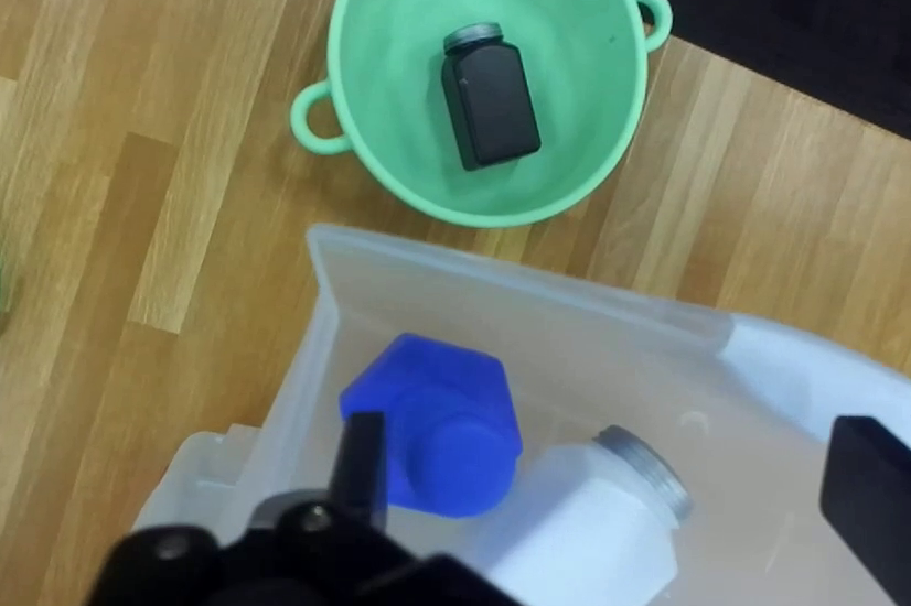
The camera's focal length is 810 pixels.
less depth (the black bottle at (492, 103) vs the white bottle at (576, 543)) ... the white bottle
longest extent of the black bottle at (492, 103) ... 0.07 m
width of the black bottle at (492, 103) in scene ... 0.04 m
